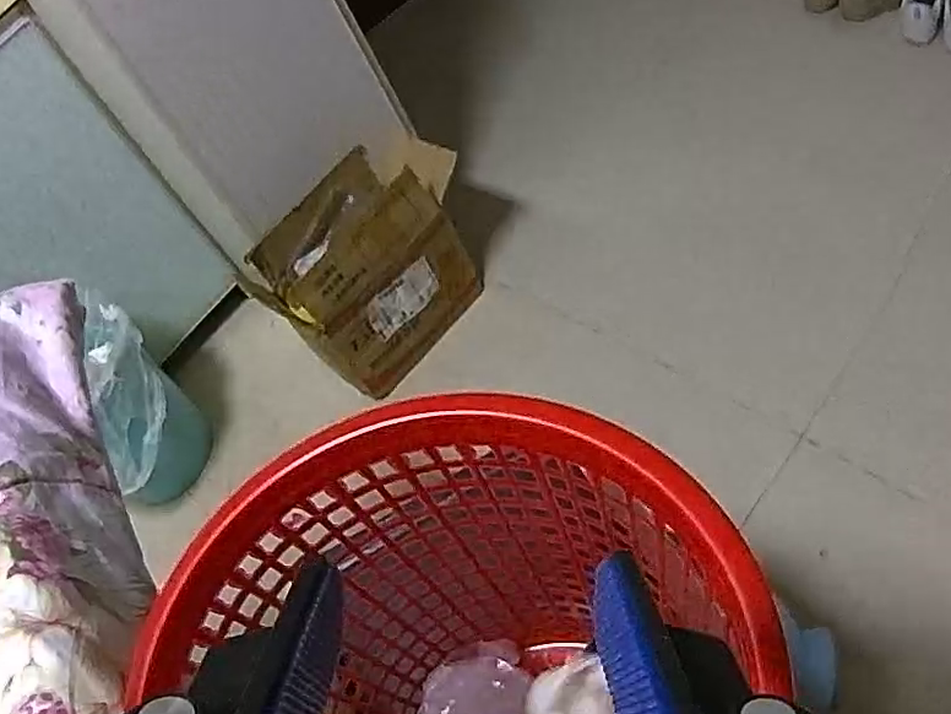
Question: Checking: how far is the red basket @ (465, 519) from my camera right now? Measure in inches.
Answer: Around 11.1 inches.

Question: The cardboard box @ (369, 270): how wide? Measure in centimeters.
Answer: Around 30.4 centimeters.

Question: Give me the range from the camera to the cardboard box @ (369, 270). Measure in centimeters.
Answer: Around 105.3 centimeters.

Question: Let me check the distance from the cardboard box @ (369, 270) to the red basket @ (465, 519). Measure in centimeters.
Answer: Around 81.4 centimeters.

